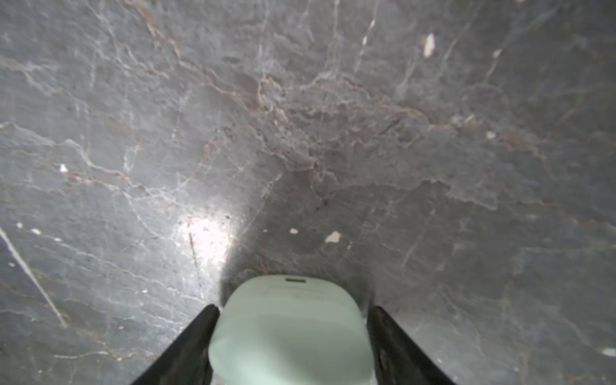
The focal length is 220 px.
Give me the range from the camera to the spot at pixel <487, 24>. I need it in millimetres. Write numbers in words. sixty-six millimetres
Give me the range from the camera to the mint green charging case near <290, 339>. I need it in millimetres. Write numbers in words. seventy-three millimetres
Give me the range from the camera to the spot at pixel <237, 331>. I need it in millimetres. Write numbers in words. seventy-three millimetres
